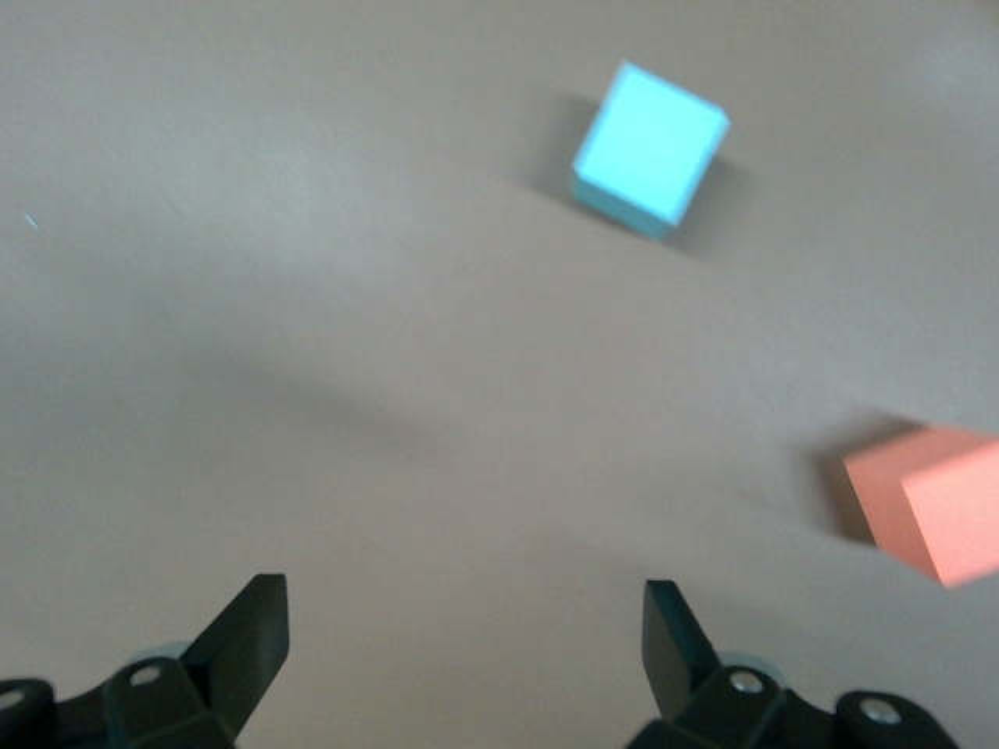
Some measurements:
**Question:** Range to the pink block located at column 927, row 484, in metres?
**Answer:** 0.305 m

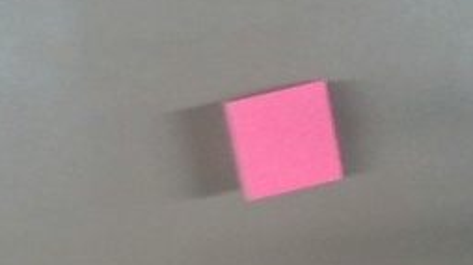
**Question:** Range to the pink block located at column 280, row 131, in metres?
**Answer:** 0.430 m

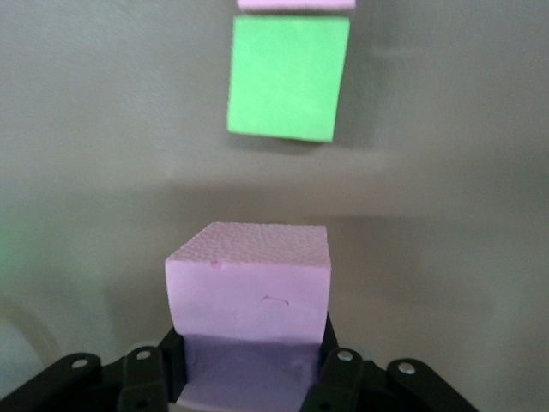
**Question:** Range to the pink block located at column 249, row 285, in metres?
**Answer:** 0.109 m

